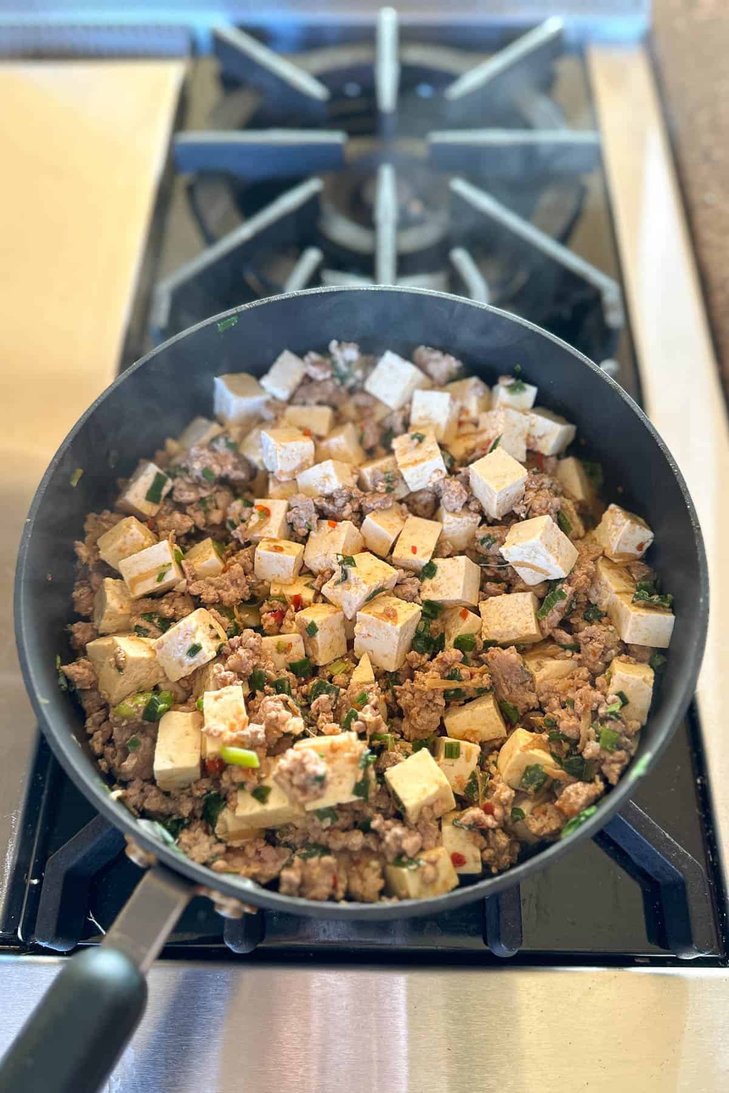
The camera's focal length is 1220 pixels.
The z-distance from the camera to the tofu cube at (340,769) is 0.480 meters.
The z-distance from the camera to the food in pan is 0.529 meters.
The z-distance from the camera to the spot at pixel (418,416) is 0.579 meters.
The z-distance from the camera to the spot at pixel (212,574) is 0.555 meters.
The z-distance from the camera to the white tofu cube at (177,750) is 0.498 meters.
